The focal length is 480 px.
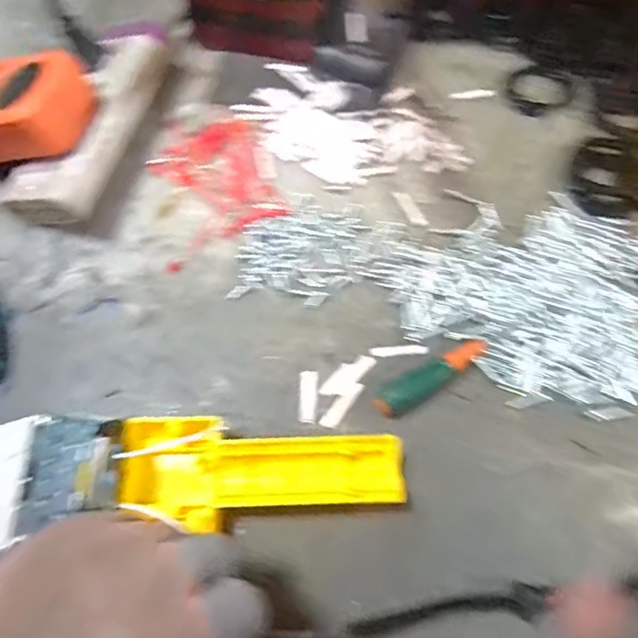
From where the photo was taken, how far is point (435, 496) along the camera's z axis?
27.2 centimetres

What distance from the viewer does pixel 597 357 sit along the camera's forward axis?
301 millimetres

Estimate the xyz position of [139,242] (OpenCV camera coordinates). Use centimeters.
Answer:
(-12.6, -5.4, 33.7)

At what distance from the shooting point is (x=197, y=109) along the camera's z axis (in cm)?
39.1

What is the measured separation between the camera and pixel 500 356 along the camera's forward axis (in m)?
0.300

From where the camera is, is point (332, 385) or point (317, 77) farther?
point (317, 77)

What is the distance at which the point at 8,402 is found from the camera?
289mm

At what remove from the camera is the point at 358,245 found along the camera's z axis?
13.14 inches

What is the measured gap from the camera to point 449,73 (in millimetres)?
395

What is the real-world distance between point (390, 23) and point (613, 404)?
343 mm

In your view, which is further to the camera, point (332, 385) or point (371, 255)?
point (371, 255)

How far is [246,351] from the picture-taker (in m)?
0.306

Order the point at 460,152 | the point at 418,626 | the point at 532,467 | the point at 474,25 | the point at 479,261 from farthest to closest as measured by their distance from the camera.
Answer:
1. the point at 474,25
2. the point at 460,152
3. the point at 479,261
4. the point at 532,467
5. the point at 418,626

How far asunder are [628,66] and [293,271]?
33.3cm

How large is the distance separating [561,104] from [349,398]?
294 millimetres

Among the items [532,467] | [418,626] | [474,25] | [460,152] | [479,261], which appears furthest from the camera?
[474,25]

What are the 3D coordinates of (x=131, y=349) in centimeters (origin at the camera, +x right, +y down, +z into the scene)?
(-12.0, 2.0, 30.7)

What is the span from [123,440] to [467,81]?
369 mm

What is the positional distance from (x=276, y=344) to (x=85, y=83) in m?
0.211

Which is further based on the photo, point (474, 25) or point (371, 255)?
point (474, 25)

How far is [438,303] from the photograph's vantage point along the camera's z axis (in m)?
0.315

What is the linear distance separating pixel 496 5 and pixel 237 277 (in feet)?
1.046

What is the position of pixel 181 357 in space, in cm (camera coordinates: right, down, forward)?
(-8.7, 2.4, 30.6)
